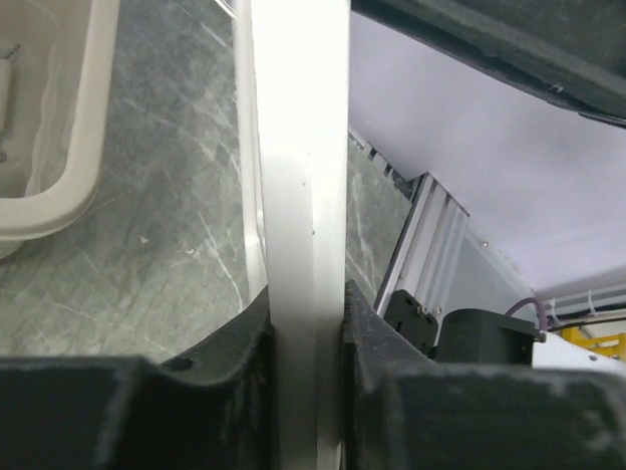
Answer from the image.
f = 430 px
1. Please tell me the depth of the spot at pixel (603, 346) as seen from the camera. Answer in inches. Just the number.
24.3
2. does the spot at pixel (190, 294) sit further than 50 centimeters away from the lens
No
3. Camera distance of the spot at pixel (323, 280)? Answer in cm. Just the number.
9.5
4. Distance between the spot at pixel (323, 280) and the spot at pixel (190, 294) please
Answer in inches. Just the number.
10.4
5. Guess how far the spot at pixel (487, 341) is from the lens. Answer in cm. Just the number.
31.3
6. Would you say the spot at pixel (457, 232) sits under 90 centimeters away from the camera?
Yes
